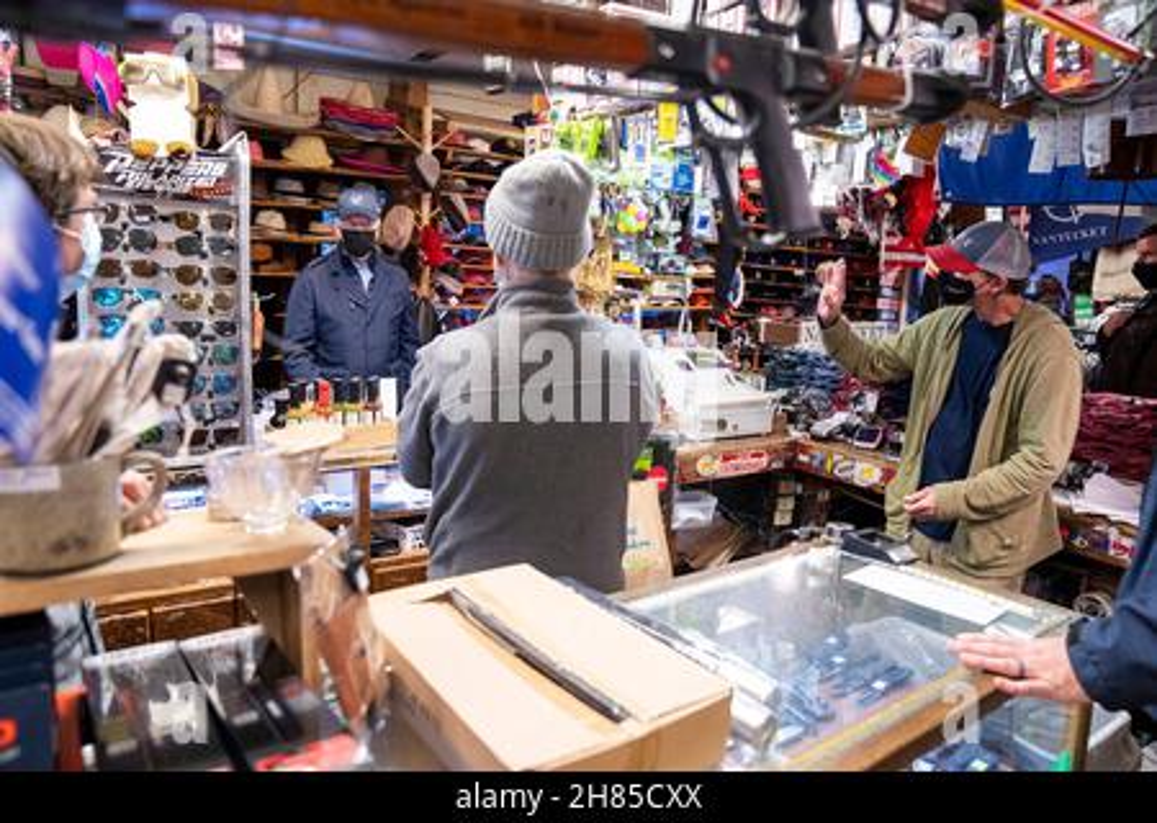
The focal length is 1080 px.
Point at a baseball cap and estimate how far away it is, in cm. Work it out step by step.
Location: (986, 253)
Endpoints: (929, 250), (1029, 253)
Size in the image = √((1029 − 929)² + (253 − 250)²) = 100 px
Real size ≈ 25.8 cm
Depth = focal length × real size ÷ size in the image = 1080 × 25.8 ÷ 100 = 278.6 cm
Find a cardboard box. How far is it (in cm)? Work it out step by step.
Location: (525, 700)
Endpoints: (379, 628), (728, 729)
Size in the image = √((728 − 379)² + (729 − 628)²) = 363 px
Real size ≈ 48.2 cm
Depth = focal length × real size ÷ size in the image = 1080 × 48.2 ÷ 363 = 143.4 cm
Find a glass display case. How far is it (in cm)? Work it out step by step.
Location: (860, 664)
Endpoints: (628, 603), (1086, 726)
Size in the image = √((1086 − 628)² + (726 − 603)²) = 474 px
Real size ≈ 82.6 cm
Depth = focal length × real size ÷ size in the image = 1080 × 82.6 ÷ 474 = 188.2 cm
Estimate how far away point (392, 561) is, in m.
3.29
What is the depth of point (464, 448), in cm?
201.1
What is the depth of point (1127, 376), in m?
3.74
